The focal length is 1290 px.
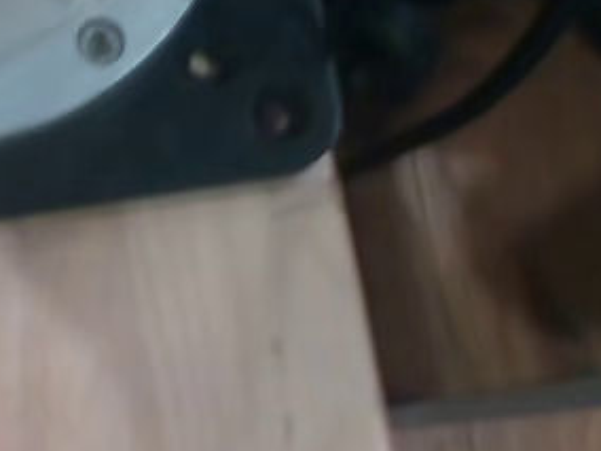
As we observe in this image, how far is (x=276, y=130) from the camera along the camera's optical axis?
0.253 metres

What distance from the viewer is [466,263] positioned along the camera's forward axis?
3.568ft

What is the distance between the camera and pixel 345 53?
25.4 cm

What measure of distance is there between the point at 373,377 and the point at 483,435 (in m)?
0.843

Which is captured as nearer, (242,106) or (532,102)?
(242,106)

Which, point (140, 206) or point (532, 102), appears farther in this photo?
point (532, 102)

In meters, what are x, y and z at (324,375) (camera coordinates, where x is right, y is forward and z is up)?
(0.005, 0.252, -0.029)

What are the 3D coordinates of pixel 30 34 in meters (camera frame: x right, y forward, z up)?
(-0.041, 0.192, 0.029)

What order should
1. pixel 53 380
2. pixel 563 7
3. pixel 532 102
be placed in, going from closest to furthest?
1. pixel 53 380
2. pixel 563 7
3. pixel 532 102

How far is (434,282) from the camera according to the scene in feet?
3.539

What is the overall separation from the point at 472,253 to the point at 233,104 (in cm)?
85.7

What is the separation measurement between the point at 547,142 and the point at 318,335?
2.941 ft

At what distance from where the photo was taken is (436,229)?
1.086 meters

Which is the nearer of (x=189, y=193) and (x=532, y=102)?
(x=189, y=193)

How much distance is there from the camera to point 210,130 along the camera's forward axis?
248 mm

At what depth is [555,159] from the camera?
112.1cm

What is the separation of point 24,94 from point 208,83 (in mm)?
36

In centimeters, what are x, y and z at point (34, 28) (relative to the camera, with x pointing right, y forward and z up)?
(-3.9, 18.9, 2.9)

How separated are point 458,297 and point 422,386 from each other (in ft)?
0.261

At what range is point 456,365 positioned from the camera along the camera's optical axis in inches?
42.22

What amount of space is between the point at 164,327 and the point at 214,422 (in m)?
0.020

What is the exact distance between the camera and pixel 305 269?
0.833ft

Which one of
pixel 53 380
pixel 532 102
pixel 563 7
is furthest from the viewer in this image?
pixel 532 102
